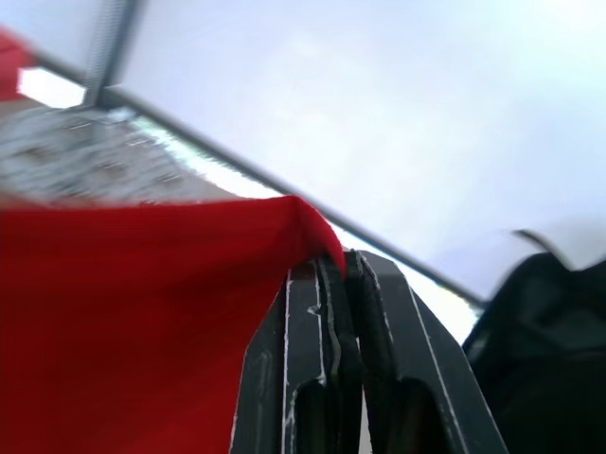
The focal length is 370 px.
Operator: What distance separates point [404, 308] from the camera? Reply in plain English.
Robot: The camera is 0.068 m from point [404, 308].
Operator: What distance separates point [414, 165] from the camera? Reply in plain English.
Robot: The camera is 0.728 m from point [414, 165].
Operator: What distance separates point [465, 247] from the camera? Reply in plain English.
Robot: The camera is 0.836 m from point [465, 247].
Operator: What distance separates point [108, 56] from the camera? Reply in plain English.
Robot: The camera is 0.593 m from point [108, 56].
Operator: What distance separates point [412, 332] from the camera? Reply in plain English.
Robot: The camera is 0.064 m from point [412, 332].
